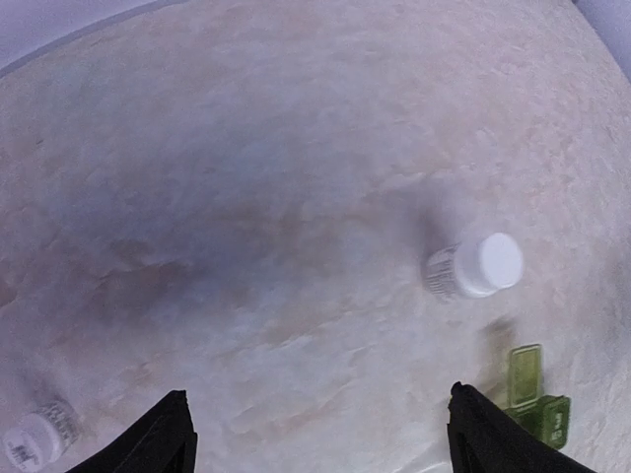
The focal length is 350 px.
Because of the lid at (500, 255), which side of the frame is the safe lane, right or left?
left
Going to the lid and then back again, does the gripper move rightward first, in the camera's view?
yes
